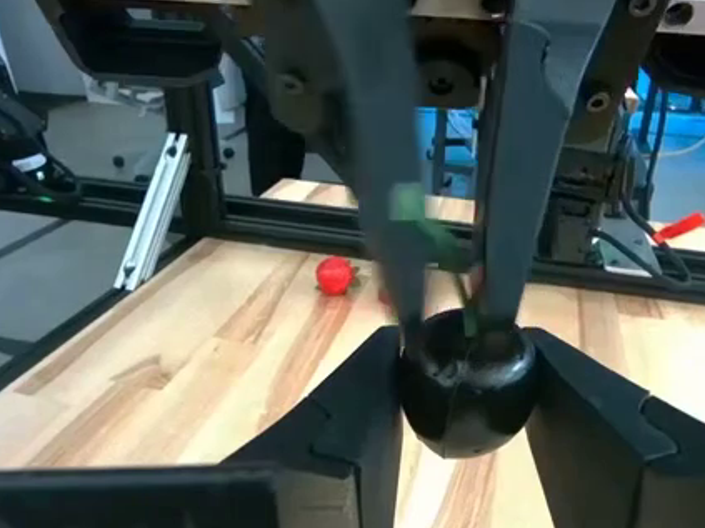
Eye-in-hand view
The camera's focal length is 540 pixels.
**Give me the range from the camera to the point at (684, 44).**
The point at (684, 44) sits about 12.7cm away.

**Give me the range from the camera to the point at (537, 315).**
The point at (537, 315) sits about 43.7cm away.

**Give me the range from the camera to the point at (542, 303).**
The point at (542, 303) sits about 45.3cm away.

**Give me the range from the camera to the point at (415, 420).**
The point at (415, 420) sits about 8.8cm away.

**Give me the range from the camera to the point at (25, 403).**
The point at (25, 403) sits about 36.8cm away.

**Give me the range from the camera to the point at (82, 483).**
The point at (82, 483) sits about 3.7cm away.

